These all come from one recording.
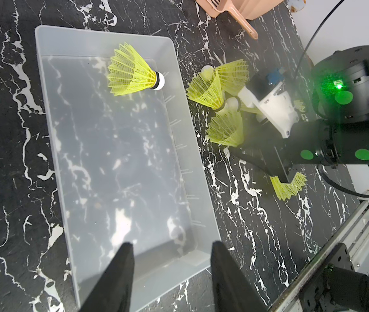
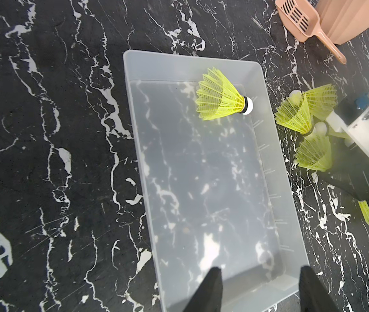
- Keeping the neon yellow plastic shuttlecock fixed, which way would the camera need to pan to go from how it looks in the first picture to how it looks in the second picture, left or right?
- left
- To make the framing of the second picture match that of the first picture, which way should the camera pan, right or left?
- right
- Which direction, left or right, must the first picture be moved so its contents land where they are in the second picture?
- right
